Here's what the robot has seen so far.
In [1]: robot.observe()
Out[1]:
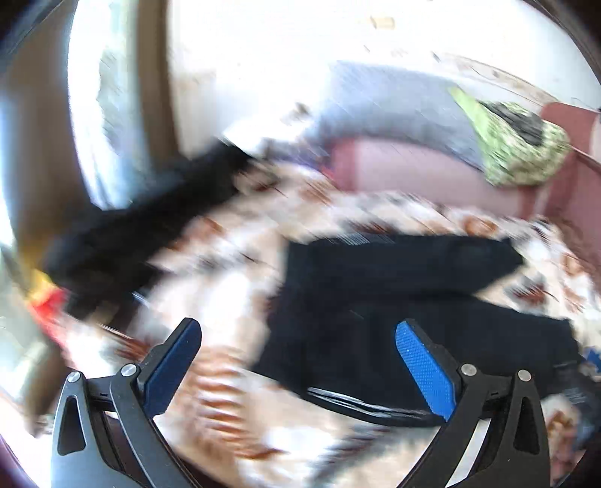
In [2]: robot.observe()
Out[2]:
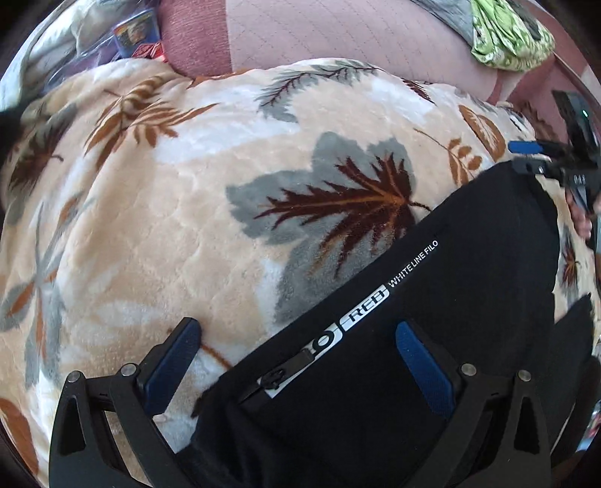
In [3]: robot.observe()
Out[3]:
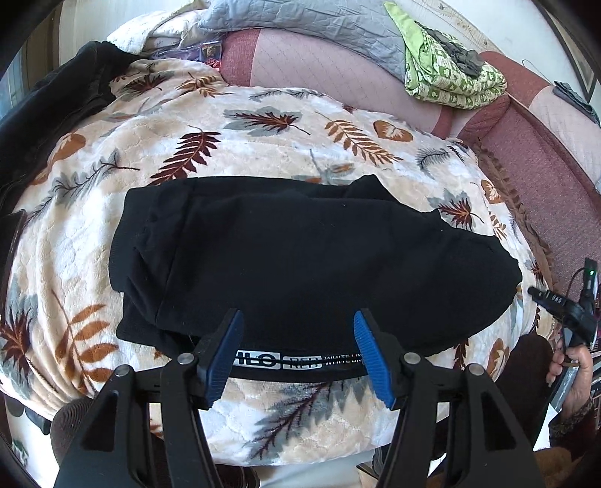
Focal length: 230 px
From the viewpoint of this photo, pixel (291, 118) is 38.2cm away.
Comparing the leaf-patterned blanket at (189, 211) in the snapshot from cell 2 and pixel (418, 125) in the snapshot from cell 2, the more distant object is pixel (418, 125) in the snapshot from cell 2.
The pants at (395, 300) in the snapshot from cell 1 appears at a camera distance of 30.6cm.
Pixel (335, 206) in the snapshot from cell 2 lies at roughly 14.0cm from the camera.
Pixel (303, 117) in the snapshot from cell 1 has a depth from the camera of 75.0cm.
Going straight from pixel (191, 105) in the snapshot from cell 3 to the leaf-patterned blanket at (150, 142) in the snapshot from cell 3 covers 15.4cm.
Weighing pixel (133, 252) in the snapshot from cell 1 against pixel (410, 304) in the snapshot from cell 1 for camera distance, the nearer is pixel (410, 304) in the snapshot from cell 1.
